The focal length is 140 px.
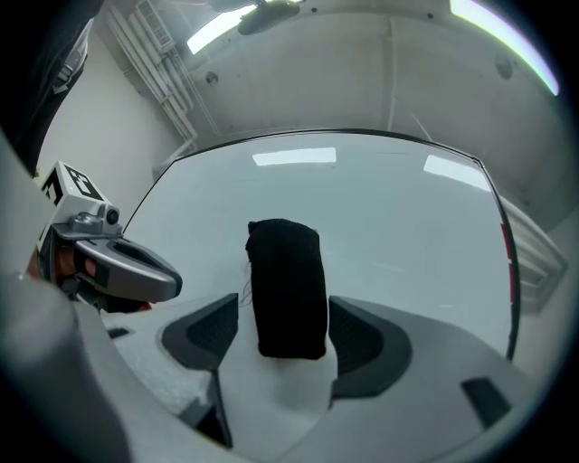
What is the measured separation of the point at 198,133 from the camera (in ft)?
6.429

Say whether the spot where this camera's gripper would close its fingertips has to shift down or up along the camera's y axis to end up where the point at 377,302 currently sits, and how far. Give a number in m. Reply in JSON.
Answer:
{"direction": "down", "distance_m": 0.023}

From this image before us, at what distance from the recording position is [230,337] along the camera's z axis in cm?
6.6

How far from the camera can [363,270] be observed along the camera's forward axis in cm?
13.7

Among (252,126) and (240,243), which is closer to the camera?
(240,243)

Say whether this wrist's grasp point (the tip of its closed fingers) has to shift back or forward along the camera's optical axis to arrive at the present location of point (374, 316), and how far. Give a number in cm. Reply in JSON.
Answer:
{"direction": "back", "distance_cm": 5.6}

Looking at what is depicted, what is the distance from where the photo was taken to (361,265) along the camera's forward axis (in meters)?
0.140

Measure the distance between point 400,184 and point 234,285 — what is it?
28.8 centimetres

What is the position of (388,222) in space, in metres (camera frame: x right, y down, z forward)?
(0.132, -0.010, 0.152)

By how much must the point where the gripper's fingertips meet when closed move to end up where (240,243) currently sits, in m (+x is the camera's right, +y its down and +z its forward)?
(-0.064, -0.032, 0.096)

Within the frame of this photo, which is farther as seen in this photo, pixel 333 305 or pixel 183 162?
pixel 183 162

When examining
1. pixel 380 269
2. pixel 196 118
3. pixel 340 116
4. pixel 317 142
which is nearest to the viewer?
pixel 380 269

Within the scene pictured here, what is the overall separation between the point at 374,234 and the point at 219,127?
10.130 ft

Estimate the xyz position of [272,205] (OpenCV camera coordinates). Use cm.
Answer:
(-2.3, -3.9, 22.0)

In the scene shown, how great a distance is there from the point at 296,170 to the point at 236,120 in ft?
8.410

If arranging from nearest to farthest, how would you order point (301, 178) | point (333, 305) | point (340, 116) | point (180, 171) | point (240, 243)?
point (333, 305) < point (240, 243) < point (301, 178) < point (180, 171) < point (340, 116)

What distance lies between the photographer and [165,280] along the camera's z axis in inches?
3.50

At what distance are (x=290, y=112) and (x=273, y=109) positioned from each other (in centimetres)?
26.5

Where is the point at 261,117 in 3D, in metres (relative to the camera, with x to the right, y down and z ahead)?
(-0.379, -1.739, 1.736)

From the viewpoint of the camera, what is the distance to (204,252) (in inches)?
8.50

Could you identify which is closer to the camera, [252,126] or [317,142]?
[317,142]

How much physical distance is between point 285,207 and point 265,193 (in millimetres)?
57

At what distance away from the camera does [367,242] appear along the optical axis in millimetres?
149

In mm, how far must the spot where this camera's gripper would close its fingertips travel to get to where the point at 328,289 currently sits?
63

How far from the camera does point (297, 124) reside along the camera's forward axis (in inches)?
66.53

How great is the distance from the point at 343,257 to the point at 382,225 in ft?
0.220

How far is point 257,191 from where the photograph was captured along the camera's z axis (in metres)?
0.250
